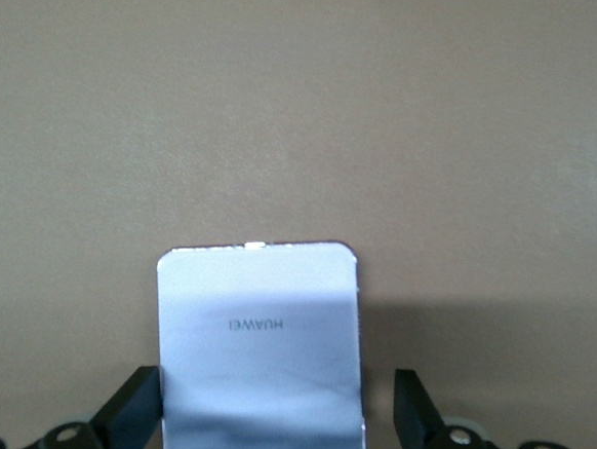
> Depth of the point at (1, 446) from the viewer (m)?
about 0.101 m
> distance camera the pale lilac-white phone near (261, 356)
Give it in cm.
about 14.7 cm
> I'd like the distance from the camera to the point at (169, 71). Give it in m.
about 0.170 m
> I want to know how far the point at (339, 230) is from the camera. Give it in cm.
about 16.4 cm
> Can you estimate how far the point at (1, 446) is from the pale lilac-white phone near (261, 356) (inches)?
about 3.0 in
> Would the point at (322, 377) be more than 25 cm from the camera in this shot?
no
